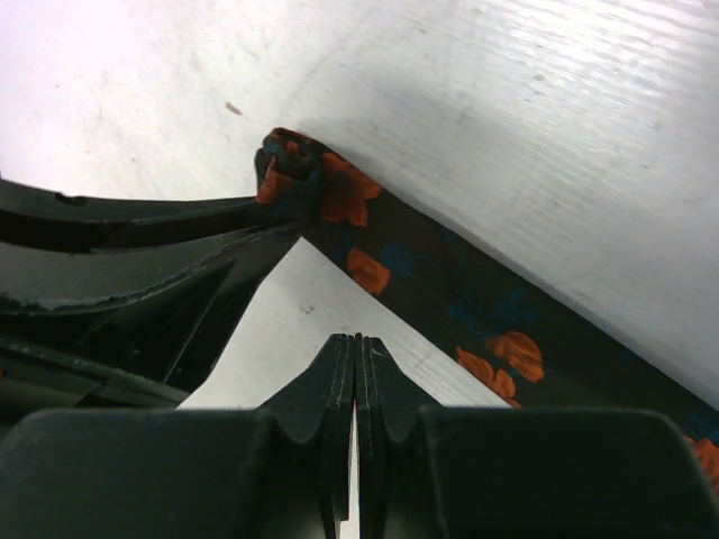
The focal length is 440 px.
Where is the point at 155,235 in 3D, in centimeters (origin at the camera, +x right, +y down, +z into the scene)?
(-6.6, -1.1, 14.4)

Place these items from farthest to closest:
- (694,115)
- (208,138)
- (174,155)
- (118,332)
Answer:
1. (174,155)
2. (208,138)
3. (118,332)
4. (694,115)

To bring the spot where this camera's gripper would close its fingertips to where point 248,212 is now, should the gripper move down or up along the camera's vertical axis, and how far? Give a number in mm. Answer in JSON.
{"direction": "up", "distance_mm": 40}

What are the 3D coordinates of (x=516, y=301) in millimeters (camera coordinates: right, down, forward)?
(58, 12, 162)

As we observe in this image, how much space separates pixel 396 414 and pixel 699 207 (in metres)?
0.109

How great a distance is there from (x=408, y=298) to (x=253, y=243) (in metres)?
0.070

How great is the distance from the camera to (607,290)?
0.145 metres

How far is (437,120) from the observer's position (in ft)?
0.532

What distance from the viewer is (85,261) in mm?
116

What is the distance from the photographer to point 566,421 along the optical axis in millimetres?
32

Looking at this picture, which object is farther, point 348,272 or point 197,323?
point 348,272

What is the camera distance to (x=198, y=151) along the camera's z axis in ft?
0.853

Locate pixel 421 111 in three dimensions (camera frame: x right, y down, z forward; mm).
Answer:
(24, -58, 165)

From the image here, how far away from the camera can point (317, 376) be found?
9.9cm

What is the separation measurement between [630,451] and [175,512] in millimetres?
31

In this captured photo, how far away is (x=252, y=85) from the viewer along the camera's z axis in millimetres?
215

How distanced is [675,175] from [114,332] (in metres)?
0.172

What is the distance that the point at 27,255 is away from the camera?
0.103 meters

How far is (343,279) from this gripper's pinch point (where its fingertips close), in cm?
7.1

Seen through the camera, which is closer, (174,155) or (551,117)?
(551,117)

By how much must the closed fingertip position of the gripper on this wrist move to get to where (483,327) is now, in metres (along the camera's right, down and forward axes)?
(0.052, 0.004, 0.022)

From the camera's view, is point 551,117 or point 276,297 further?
point 276,297

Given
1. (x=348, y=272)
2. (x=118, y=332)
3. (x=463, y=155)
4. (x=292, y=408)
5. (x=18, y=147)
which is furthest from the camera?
(x=18, y=147)

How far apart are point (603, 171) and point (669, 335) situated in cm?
5.6

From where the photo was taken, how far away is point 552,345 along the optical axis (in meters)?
0.157

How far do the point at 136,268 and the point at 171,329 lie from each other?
0.035 metres

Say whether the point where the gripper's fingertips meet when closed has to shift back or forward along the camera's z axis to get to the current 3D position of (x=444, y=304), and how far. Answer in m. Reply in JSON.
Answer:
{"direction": "forward", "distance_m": 0.030}
